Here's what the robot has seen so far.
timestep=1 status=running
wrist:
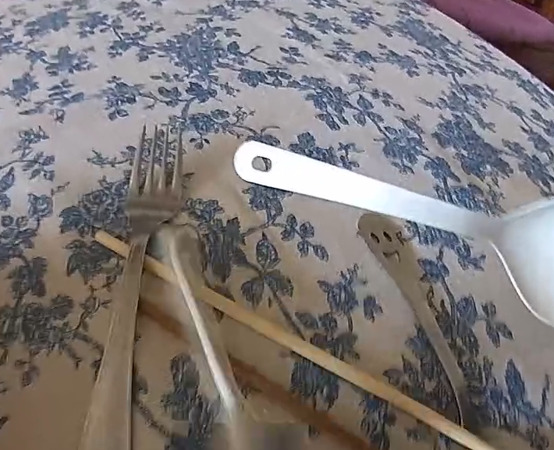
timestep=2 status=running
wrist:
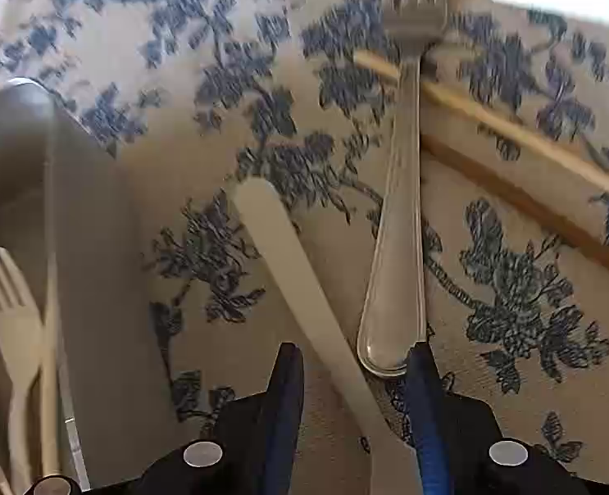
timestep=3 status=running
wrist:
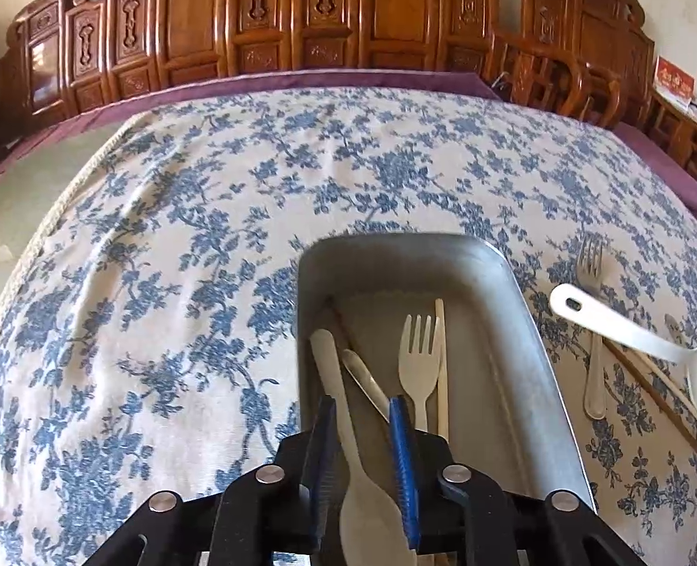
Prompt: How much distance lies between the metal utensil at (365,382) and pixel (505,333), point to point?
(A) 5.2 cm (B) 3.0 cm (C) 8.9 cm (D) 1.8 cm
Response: C

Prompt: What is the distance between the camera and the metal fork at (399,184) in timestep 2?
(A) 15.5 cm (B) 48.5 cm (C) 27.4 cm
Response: A

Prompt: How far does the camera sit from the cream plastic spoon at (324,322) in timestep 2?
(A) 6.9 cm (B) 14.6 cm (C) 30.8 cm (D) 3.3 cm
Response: B

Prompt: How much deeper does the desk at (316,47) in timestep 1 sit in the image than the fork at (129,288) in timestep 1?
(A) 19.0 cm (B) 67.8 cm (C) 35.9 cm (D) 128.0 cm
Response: A

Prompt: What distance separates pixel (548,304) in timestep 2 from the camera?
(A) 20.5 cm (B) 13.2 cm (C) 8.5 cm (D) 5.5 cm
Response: B

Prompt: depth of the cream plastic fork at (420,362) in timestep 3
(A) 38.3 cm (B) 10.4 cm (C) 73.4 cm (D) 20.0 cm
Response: D

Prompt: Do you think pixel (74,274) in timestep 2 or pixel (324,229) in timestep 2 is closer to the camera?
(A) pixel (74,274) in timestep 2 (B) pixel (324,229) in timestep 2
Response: A

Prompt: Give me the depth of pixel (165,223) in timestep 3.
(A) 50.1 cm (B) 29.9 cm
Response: B

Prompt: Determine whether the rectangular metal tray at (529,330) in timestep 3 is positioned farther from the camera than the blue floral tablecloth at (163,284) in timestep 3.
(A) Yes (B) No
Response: B

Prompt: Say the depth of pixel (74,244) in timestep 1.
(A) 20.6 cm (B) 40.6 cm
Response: A

